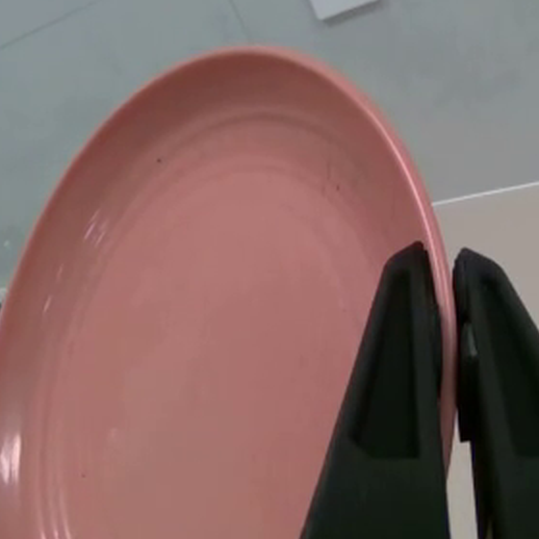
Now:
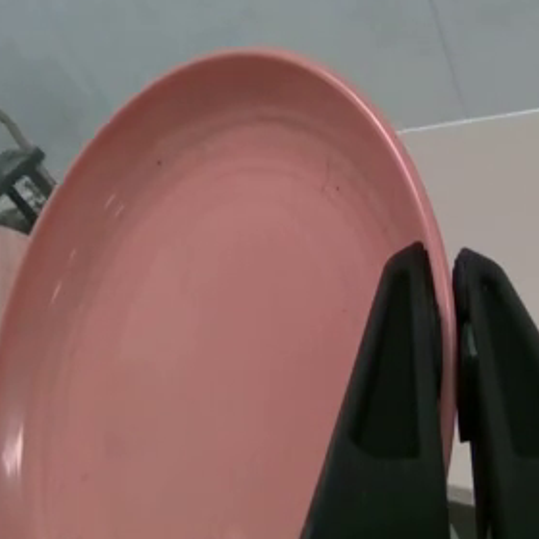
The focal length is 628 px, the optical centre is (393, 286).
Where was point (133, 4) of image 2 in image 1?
out of view
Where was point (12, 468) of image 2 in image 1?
moved
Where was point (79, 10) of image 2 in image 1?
out of view
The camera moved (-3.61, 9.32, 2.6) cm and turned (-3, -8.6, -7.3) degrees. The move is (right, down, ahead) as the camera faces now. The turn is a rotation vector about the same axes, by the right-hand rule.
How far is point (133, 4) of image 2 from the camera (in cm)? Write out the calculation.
Same point in image 1: out of view, so can't triangulate
Depth ~ 103.6 cm
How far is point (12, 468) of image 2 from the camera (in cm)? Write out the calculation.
Same point in image 1: it moved, so can't triangulate
Depth ~ 18.1 cm
